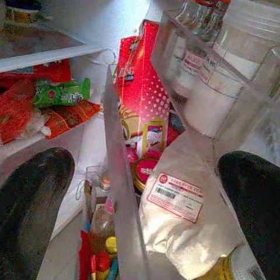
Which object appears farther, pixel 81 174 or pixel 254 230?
pixel 81 174

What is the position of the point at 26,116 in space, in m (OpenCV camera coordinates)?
(-0.266, -0.056, 0.531)

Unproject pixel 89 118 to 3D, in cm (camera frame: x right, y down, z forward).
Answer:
(-15.5, -6.8, 70.8)

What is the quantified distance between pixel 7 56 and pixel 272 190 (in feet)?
1.66

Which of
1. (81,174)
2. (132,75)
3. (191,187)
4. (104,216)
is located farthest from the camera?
(81,174)

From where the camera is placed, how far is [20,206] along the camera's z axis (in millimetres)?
60

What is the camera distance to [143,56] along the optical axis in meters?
0.38

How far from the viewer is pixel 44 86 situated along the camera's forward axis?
0.57 m

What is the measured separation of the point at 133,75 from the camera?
39.6 cm

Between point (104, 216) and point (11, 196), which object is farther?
point (104, 216)

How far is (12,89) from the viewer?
51.1 centimetres

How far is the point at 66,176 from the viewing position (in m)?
0.09

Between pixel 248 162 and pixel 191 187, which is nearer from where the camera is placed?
pixel 248 162

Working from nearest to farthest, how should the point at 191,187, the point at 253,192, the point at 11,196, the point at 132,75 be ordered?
the point at 11,196 → the point at 253,192 → the point at 191,187 → the point at 132,75

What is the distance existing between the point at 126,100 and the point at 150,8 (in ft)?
1.02

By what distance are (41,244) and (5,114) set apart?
51.3 cm

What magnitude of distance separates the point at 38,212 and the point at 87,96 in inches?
23.65

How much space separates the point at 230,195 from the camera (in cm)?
9.9

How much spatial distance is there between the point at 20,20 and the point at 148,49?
44.1 cm

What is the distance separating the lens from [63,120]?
625 millimetres

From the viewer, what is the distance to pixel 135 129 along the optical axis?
406mm

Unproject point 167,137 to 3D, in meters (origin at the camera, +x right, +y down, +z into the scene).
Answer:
(0.046, -0.005, 0.400)
